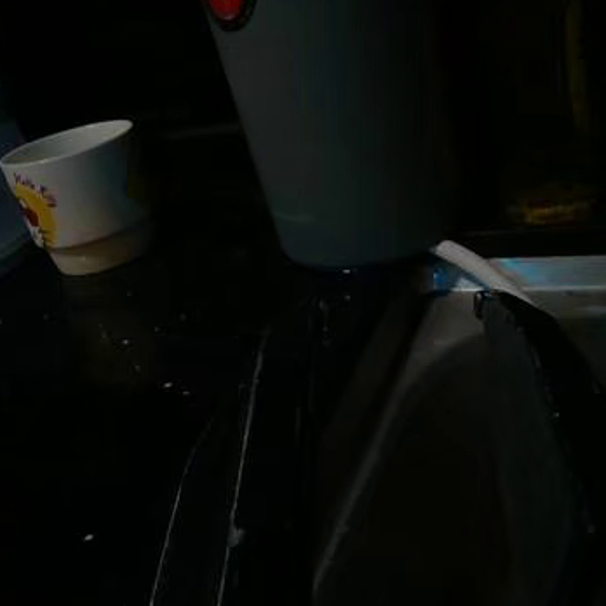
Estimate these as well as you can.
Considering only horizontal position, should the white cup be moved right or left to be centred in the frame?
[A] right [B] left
A

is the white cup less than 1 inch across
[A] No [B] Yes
A

